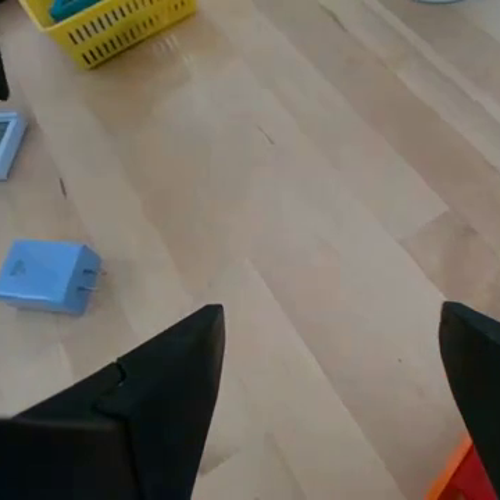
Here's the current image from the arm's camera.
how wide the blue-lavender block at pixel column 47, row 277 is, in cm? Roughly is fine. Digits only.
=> 6
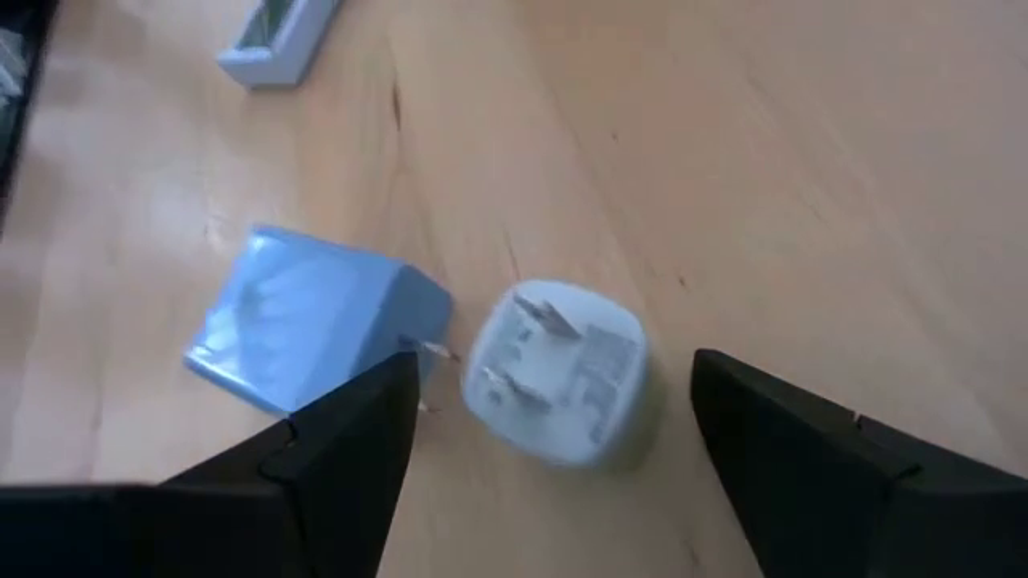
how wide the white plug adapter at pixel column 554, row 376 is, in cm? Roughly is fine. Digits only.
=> 3
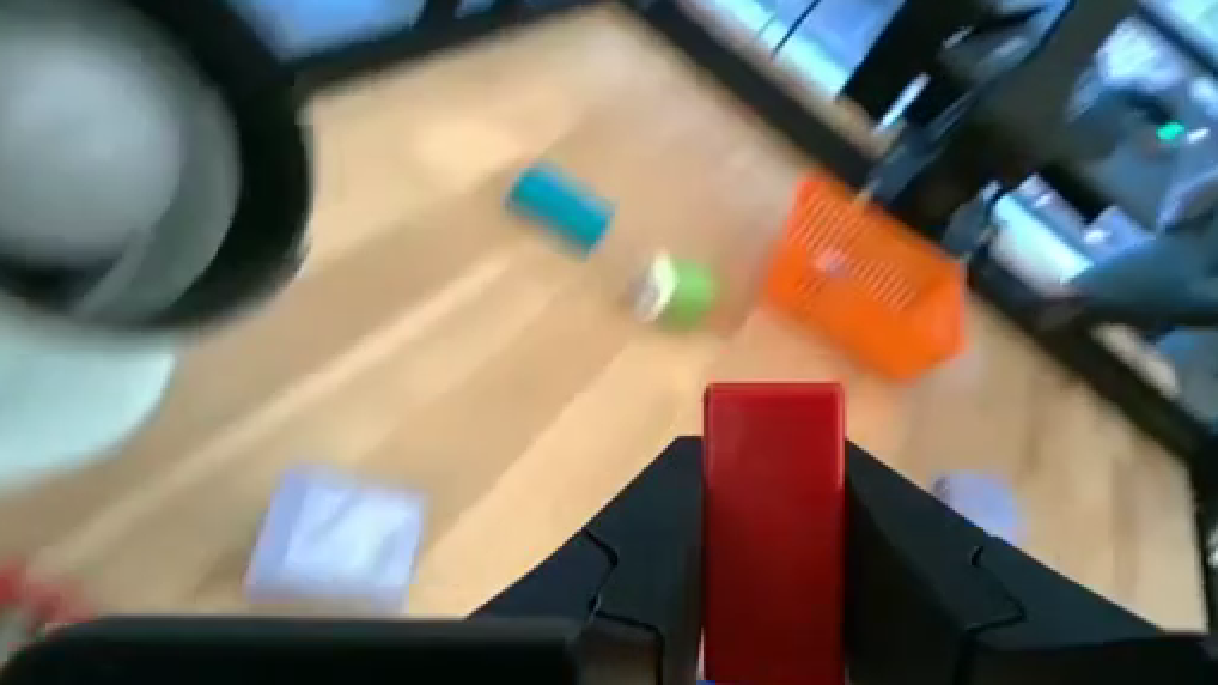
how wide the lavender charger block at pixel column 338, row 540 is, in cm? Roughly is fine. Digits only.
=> 6
